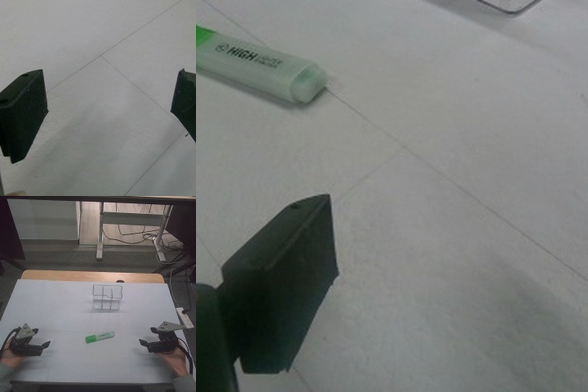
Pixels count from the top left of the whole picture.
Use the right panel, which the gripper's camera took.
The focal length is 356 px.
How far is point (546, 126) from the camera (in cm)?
17.3
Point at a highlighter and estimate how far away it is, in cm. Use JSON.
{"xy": [239, 58], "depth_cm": 19.0}
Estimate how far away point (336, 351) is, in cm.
12.1
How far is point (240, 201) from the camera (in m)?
0.156
